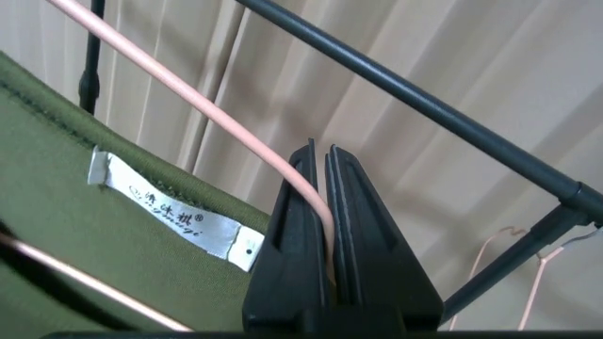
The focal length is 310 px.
Input: Along the viewing direction, how far away is the surface at (387, 187)? In cm, please. Format: JSON
Output: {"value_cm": 60.1}
Input: Does the surface at (578, 25) lie beyond 20 centimeters of the camera? Format: JSON
Output: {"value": true}
Input: Distance of the surface at (587, 39) from camera < 90 centimeters? Format: JSON
Output: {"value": true}
Input: How far into the scene is the surface at (497, 79), counting from the camera? In cm, please. Format: JSON
Output: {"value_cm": 43.3}
Input: Is the surface at (557, 69) nearer to the point the photo was taken from than the surface at (484, 230)? Format: JSON
Output: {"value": true}
